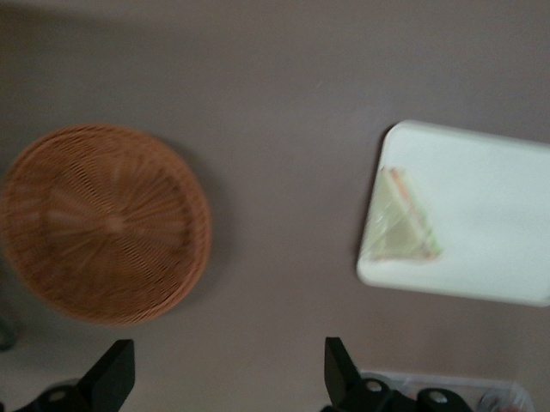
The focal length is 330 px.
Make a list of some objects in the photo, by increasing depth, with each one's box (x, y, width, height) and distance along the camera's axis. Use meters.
- brown wicker basket: [1, 124, 210, 200]; 0.505 m
- wrapped sandwich: [362, 167, 79, 93]; 0.550 m
- white tray: [358, 121, 192, 185]; 0.552 m
- clear plastic container: [362, 372, 173, 40]; 0.615 m

